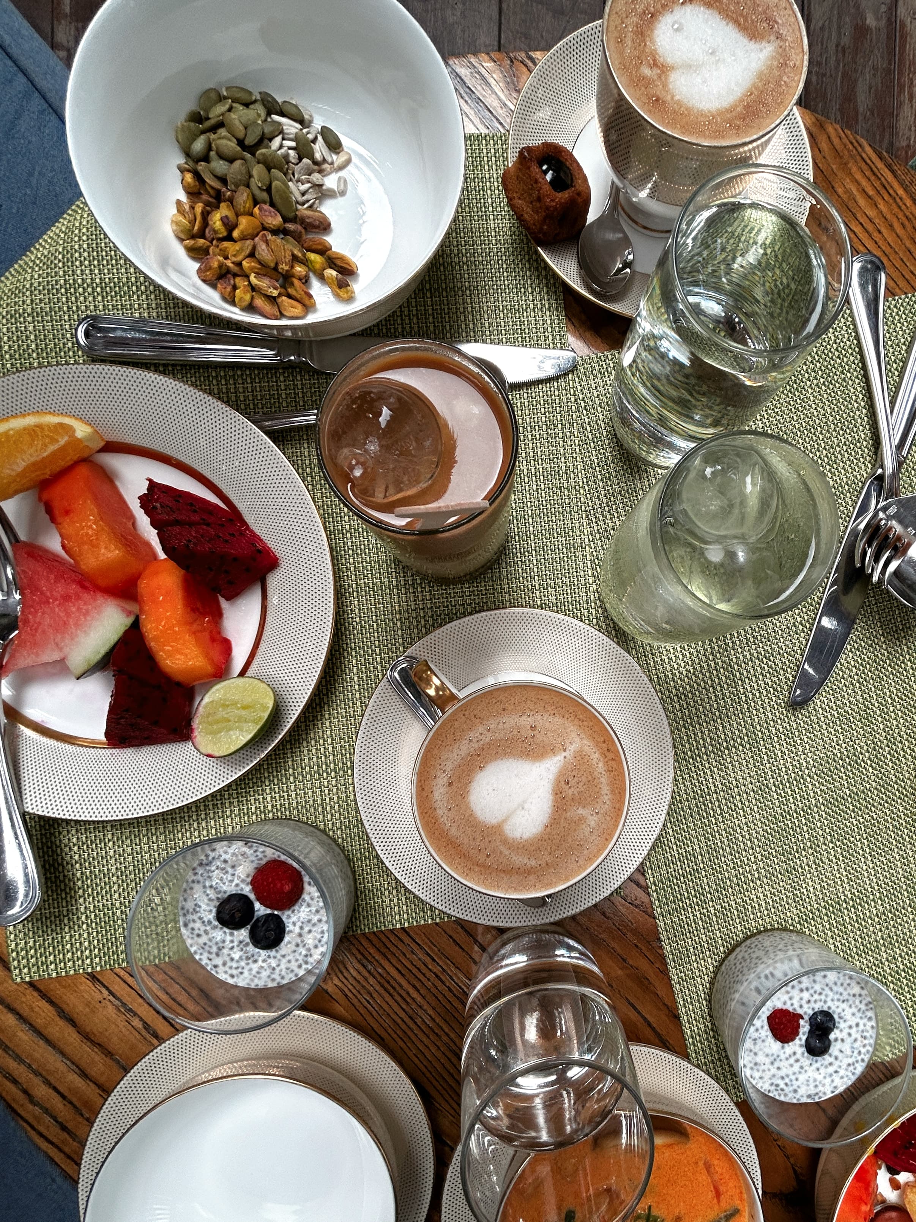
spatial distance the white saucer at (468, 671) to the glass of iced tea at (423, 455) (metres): 0.104
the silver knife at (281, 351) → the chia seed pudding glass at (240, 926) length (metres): 0.271
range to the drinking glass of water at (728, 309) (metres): 0.529
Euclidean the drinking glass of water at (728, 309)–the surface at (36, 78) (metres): 0.444
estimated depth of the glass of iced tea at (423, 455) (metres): 0.489
